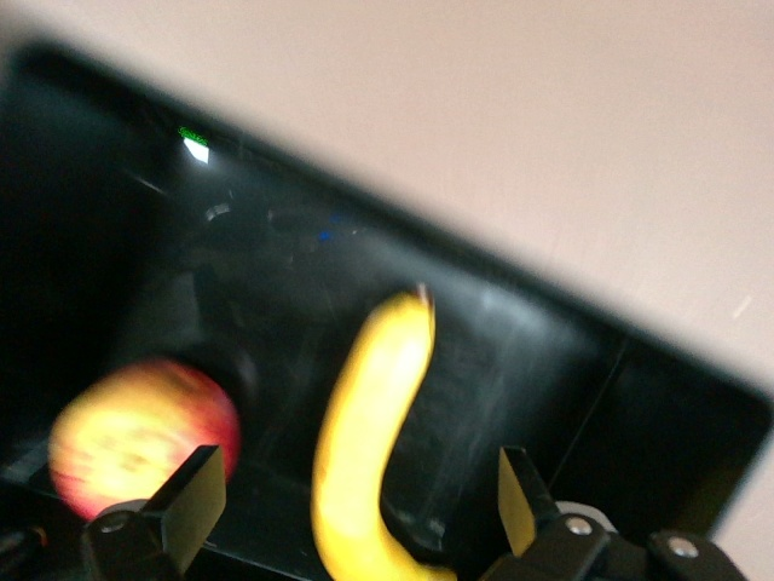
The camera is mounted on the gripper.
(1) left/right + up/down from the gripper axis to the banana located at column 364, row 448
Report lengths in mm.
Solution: 3 to the left, 21 down
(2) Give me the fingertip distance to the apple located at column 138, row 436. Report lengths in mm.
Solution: 108
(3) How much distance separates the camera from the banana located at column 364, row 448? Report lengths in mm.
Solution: 236
